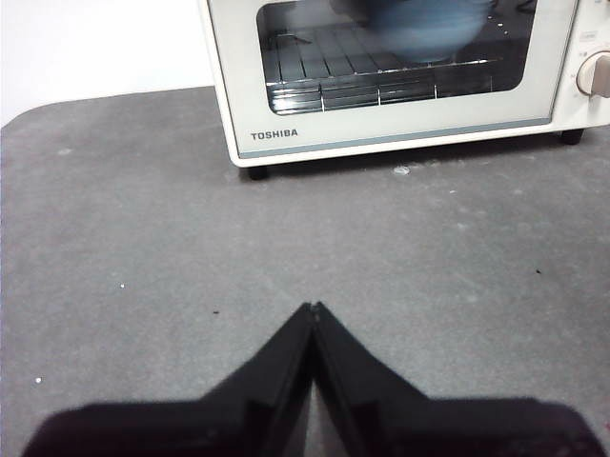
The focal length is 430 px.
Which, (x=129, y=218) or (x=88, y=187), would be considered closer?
(x=129, y=218)

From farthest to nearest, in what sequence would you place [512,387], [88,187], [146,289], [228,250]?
[88,187]
[228,250]
[146,289]
[512,387]

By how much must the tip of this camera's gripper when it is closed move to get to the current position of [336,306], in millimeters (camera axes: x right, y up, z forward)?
(15, -21, 160)

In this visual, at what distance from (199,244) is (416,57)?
0.24 meters

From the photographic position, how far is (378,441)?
0.05 meters

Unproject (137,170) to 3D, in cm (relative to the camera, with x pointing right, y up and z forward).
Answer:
(-18.7, 6.3, 46.5)

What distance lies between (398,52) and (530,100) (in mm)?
130

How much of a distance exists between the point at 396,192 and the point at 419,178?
0.03 m

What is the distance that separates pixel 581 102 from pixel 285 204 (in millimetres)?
284

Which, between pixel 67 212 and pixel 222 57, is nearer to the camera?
pixel 222 57

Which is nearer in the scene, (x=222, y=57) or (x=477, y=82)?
(x=222, y=57)

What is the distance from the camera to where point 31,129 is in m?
0.59

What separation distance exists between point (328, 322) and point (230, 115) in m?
0.30

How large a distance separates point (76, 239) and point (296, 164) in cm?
21.5

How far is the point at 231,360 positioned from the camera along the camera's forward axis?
254mm

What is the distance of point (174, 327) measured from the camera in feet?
0.91

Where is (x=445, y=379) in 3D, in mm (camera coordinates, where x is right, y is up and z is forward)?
(71, -81, 233)

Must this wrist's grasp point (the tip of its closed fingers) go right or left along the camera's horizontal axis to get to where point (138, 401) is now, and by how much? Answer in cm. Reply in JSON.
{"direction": "left", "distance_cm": 9.5}

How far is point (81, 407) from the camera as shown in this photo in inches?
9.31

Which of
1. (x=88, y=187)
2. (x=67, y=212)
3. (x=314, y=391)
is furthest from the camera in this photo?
(x=88, y=187)

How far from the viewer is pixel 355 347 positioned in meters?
0.10

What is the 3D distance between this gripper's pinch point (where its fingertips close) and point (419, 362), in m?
0.14

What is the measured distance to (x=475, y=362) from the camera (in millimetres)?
240

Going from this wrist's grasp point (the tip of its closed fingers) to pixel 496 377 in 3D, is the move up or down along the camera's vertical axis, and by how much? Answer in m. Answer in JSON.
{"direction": "down", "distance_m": 0.049}

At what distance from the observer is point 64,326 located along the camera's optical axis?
0.29 metres

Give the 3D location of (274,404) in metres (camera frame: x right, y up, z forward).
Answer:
(-0.007, -0.031, 0.076)

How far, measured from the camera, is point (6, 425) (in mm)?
230
